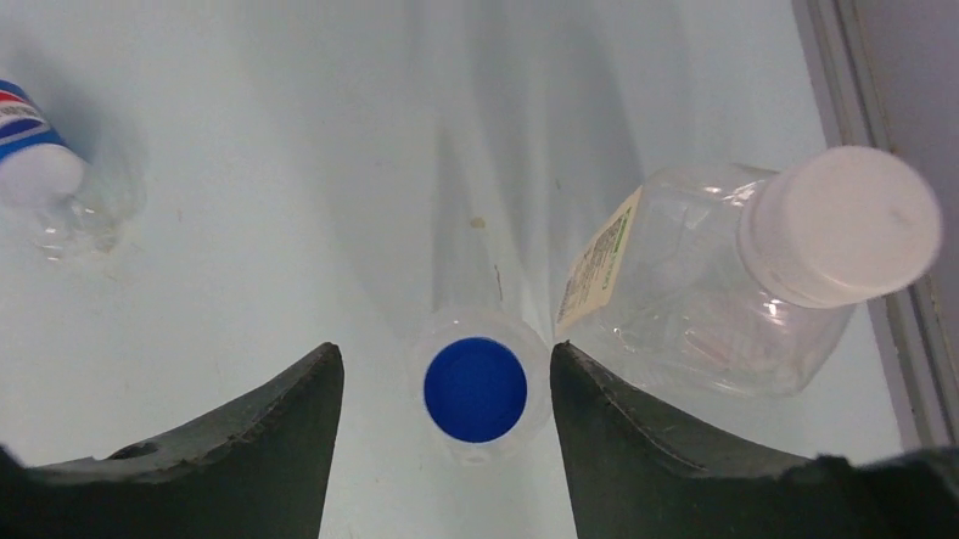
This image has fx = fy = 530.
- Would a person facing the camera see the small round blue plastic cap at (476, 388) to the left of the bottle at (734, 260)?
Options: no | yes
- no
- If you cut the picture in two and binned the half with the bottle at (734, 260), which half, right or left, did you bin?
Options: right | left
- right
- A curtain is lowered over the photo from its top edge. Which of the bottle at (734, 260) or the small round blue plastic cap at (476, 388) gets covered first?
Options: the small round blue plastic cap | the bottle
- the bottle
